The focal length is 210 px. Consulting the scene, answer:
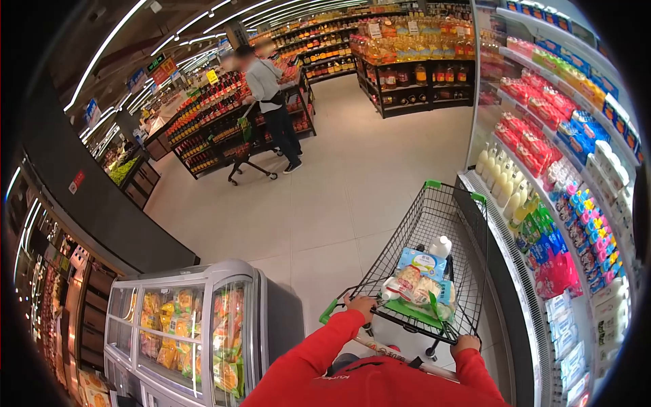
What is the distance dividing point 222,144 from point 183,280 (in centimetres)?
245.7

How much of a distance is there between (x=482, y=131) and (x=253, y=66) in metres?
1.916

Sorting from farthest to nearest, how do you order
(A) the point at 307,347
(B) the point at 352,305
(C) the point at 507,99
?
1. (C) the point at 507,99
2. (B) the point at 352,305
3. (A) the point at 307,347

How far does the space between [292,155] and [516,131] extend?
7.903 feet

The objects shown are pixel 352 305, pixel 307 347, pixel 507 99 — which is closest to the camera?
pixel 307 347

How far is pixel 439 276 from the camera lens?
3.028 feet

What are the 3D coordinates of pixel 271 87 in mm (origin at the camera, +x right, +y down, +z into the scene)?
(-565, -1240, 1740)

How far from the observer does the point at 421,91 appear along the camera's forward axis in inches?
93.62

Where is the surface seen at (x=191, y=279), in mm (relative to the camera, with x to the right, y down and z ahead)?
(-719, 349, 888)

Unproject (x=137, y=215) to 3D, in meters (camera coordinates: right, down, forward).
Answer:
(-2.005, 0.026, 1.508)

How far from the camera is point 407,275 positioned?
93.5 centimetres

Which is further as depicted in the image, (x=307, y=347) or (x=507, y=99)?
(x=507, y=99)

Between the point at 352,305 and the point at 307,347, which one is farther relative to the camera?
the point at 352,305

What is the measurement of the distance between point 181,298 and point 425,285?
145.5 centimetres

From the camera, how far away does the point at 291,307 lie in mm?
1337

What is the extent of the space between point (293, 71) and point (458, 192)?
2.388 m

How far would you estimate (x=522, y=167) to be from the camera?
2.655 ft

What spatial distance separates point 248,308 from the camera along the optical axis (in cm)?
89.5

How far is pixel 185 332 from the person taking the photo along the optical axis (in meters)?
0.905

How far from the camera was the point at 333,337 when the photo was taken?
0.442 meters

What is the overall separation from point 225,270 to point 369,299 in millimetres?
659

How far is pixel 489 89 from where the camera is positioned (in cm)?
205.7
